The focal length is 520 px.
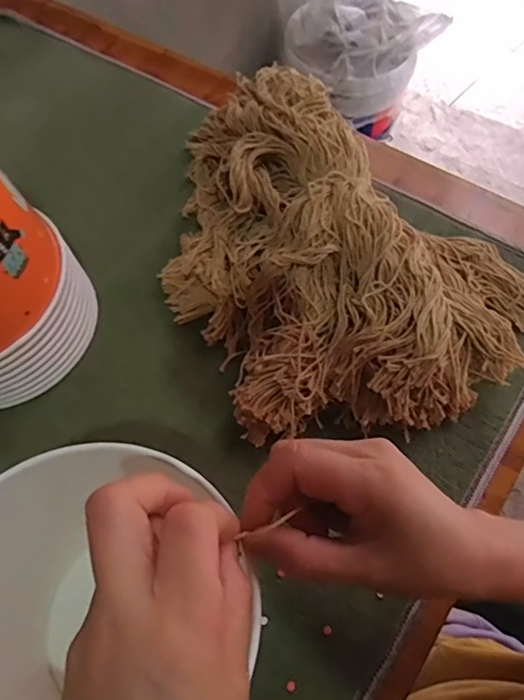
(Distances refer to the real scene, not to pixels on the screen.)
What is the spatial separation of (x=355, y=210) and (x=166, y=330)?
0.607 feet

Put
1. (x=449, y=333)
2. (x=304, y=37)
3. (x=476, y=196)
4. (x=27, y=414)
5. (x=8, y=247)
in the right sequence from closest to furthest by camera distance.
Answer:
1. (x=8, y=247)
2. (x=449, y=333)
3. (x=27, y=414)
4. (x=476, y=196)
5. (x=304, y=37)

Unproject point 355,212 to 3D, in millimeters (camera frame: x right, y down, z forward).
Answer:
(71, -103, 395)

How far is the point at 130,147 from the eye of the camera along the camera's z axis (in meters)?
0.56

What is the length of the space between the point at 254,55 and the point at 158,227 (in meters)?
0.94

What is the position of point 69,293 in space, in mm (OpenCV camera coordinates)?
(-153, -44, 426)

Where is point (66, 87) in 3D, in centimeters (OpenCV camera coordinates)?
(-21.8, -29.4, 60.9)

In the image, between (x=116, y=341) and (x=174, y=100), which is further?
(x=174, y=100)

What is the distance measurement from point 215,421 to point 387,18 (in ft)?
3.59

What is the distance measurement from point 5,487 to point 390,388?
0.834 feet

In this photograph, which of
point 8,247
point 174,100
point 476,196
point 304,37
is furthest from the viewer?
point 304,37

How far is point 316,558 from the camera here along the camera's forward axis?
0.754ft

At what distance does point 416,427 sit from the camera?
0.39 m

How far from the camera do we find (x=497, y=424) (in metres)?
0.40

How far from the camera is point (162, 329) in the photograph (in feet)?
1.49

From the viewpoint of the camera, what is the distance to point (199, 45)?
3.595 feet

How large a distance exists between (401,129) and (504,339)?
133.8cm

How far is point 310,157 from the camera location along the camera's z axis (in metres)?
0.42

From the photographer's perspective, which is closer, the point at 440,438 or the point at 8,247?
the point at 8,247

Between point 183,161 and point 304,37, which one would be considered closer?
point 183,161

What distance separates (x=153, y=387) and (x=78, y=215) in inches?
7.96

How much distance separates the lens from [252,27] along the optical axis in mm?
1206

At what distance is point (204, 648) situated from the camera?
0.571 feet
